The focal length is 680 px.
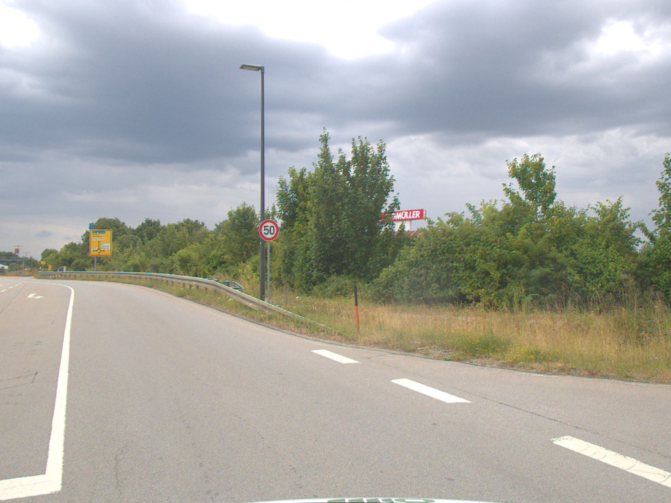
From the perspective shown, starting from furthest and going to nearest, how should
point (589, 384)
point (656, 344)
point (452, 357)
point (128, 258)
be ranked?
point (128, 258) > point (452, 357) > point (656, 344) > point (589, 384)

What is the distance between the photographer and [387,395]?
24.4 ft

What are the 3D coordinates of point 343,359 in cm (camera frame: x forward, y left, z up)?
(1009, -12, -153)

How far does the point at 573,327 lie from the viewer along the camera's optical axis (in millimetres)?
12159

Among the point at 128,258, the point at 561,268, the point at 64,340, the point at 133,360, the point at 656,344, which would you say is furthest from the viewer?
the point at 128,258

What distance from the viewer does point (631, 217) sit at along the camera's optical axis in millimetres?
18396

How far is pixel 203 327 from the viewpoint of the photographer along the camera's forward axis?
15579mm

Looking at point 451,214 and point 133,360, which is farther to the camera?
point 451,214

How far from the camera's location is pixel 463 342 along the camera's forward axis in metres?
10.8

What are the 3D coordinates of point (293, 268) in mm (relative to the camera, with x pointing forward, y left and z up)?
(29133, 1808, -680)

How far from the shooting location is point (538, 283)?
18938mm

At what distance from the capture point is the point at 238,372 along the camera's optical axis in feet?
30.1

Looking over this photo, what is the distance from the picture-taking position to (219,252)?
4944cm

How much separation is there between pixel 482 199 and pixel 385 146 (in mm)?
5463

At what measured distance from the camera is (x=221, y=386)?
823 centimetres

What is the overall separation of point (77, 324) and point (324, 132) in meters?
14.0

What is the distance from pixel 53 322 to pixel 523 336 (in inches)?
486

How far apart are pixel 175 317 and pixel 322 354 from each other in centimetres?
875

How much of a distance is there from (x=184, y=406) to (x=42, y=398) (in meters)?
1.88

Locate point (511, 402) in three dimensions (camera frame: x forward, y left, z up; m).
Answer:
(6.92, -1.80, -1.48)

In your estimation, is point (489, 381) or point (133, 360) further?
point (133, 360)

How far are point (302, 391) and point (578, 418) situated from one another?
3014 mm

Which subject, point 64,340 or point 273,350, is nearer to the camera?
point 273,350
